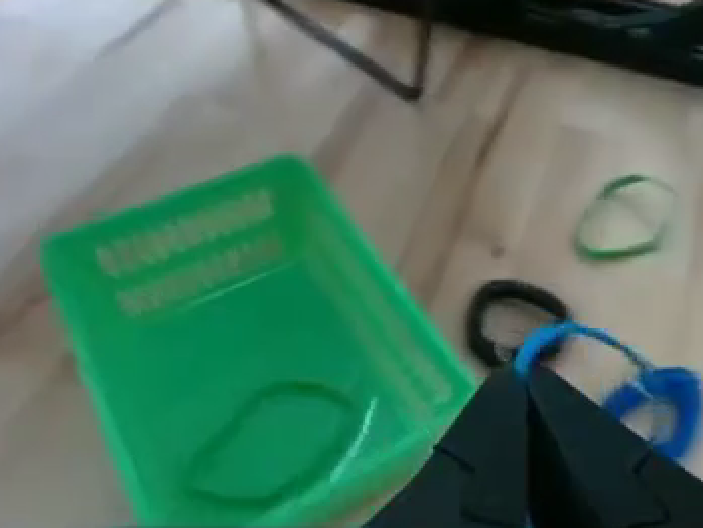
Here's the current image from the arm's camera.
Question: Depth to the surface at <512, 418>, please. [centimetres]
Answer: 8.1 cm.

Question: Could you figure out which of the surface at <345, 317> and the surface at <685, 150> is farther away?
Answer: The surface at <685, 150>.

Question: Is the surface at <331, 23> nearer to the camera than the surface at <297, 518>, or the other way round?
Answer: The surface at <297, 518>.

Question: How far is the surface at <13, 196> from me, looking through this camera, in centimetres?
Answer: 38.0 cm.

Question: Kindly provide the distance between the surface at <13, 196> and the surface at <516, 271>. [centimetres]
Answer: 26.9 cm.

